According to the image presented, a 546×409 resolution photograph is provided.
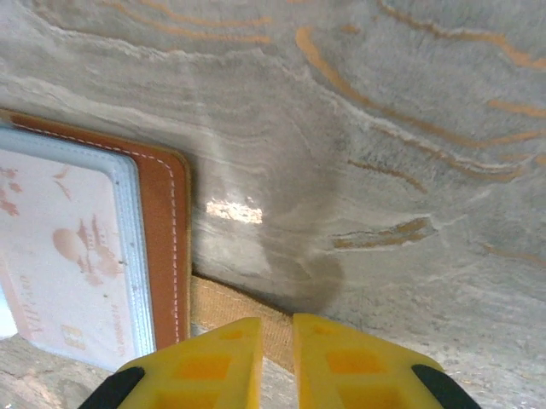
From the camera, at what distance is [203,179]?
3.54 inches

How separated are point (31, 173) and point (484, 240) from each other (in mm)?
117

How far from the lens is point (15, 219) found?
4.06 inches

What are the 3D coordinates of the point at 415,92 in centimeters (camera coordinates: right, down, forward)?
(2.8, -2.2, 6.6)

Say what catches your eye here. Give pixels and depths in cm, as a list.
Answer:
- whitish credit card [60, 246]: 10.3 cm

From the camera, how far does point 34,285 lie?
116 mm

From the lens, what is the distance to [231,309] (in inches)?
4.11

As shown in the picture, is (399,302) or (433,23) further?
(399,302)

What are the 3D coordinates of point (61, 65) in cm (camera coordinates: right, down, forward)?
(-5.7, -3.7, 8.8)

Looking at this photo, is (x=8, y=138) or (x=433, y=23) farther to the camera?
(x=8, y=138)

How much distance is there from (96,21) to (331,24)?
0.057 metres

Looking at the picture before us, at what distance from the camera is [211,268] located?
0.338 feet

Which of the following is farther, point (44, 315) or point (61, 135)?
point (44, 315)

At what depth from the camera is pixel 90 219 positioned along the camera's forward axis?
3.69 inches

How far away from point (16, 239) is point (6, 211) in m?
0.010

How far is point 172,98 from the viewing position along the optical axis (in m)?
0.082

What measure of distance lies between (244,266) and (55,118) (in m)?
0.070

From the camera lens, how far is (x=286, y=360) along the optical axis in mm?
106
